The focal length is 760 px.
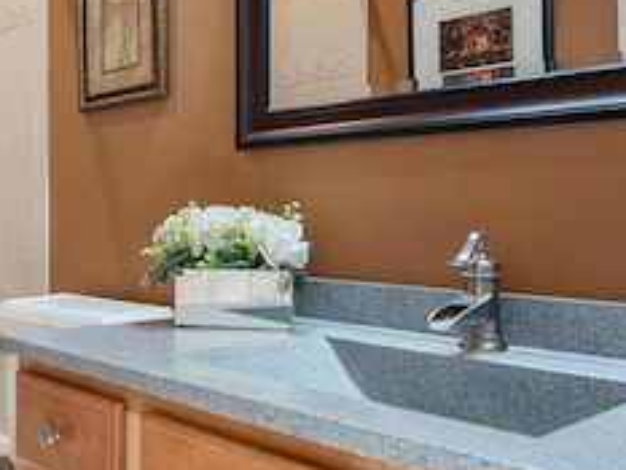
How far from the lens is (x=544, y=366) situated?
42.5 inches

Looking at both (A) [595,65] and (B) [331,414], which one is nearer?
(B) [331,414]

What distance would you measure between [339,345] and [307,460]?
43 cm

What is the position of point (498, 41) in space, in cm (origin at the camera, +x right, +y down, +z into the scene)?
(26, -29, 121)

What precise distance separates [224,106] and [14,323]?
0.73 m

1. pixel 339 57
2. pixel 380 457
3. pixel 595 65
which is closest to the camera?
pixel 380 457

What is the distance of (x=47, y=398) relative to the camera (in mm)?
1078

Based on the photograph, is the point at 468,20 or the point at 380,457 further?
the point at 468,20

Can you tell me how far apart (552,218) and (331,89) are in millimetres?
431

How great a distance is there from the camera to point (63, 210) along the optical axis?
1.92m

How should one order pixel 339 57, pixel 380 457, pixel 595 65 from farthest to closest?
pixel 339 57 > pixel 595 65 > pixel 380 457

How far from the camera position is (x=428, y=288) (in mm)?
1279

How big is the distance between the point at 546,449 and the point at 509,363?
414 mm

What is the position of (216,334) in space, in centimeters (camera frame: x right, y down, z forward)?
(-16, 16, 123)

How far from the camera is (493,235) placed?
123 centimetres

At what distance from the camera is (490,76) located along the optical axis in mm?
1219

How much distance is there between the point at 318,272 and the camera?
4.67 feet

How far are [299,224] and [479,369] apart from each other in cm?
37

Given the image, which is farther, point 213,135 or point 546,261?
point 213,135

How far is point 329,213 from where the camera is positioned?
1.41 metres

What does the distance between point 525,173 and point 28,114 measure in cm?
139

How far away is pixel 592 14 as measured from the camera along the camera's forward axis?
3.72 feet

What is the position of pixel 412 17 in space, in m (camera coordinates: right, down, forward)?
(0.15, -0.36, 1.30)
